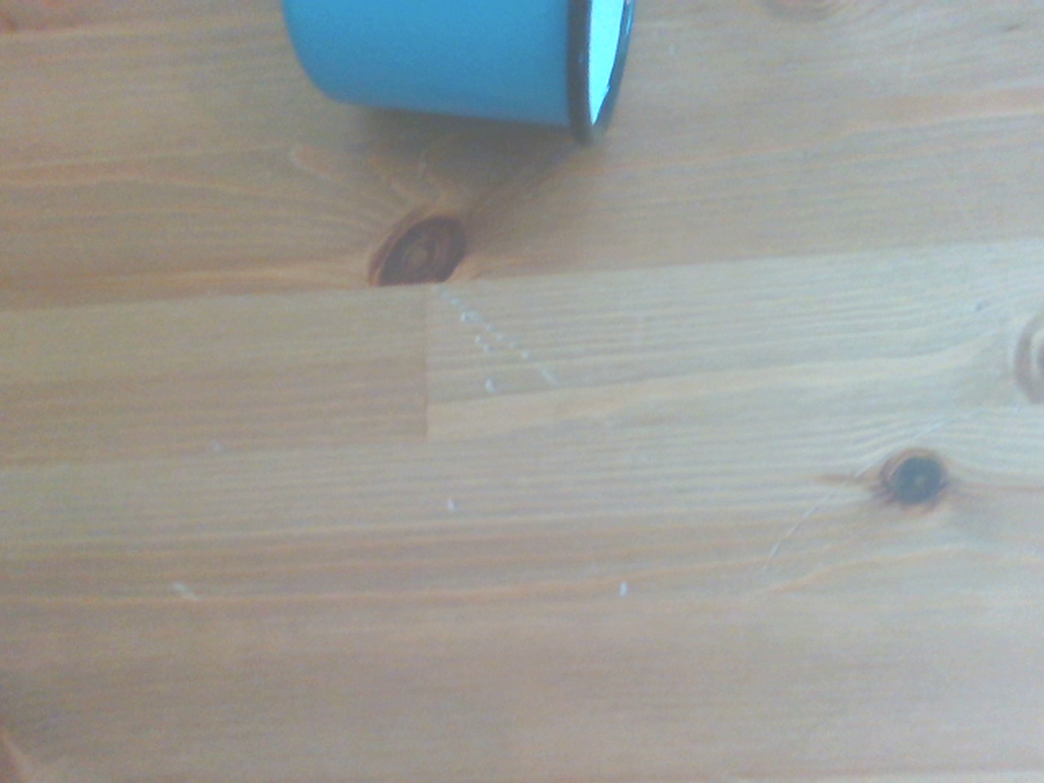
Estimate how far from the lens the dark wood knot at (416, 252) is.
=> 0.295 metres
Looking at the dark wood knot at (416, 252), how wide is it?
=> 0.019 metres
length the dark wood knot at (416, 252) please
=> 0.026 metres
